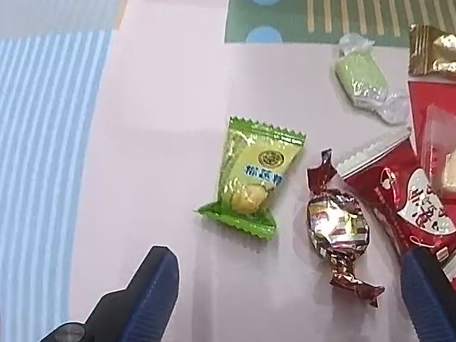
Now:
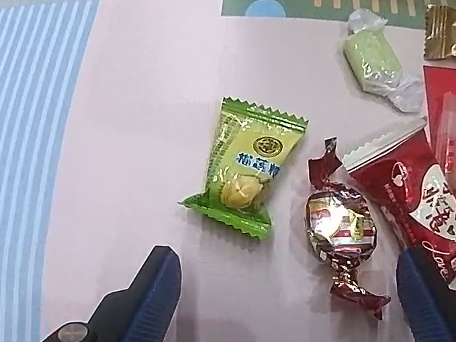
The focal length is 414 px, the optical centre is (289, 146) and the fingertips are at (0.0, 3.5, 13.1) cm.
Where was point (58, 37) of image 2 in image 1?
[74, 65]
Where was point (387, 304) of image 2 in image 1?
[382, 293]
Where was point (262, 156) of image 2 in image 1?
[267, 167]
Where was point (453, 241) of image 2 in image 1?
[438, 235]
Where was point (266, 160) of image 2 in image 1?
[270, 170]
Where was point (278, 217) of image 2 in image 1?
[282, 220]
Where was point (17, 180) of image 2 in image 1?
[43, 196]
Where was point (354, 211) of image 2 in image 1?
[349, 213]
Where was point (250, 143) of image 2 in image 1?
[255, 156]
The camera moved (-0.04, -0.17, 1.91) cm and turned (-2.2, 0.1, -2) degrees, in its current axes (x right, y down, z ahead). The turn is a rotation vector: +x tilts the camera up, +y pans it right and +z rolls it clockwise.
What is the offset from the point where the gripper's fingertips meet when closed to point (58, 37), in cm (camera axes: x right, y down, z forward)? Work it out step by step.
Same point in image 1: (74, 65)
Lens distortion: too large to triangulate
Depth ≈ 16.4 cm
Right of the camera ≈ -10.6 cm
Down from the camera ≈ -5.0 cm
Offset = (right, down, depth) - fingertips = (-10.6, -5.0, 16.4) - (0.0, 3.5, 13.1) = (-10.6, -8.5, 3.3) cm
Between the fingers? no
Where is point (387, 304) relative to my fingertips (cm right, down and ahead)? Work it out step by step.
Same point in image 1: (382, 293)
Lens distortion: significant, but it mostly cancels in the depth
Without the rotation = (382, 293) rotated by (2.2, -0.1, 2) degrees = (375, 278)
Shift in y = 278 - 304 = -26 px
Pixels from centre = 278 - 146 = 132 px
Depth = (focal length × move down - pixels from centre × move ahead) / shift = (414 × (-0.17) - 132 × 1.91) / (-26) = (-70.38 - 252.12) / (-26) = -322.5 / (-26) = 12.4 cm
Right of the camera ≈ 3.2 cm
Down from the camera ≈ 5.1 cm
Offset = (right, down, depth) - fingertips = (3.2, 5.1, 12.4) - (0.0, 3.5, 13.1) = (3.2, 1.6, -0.7) cm
Between the fingers? maybe
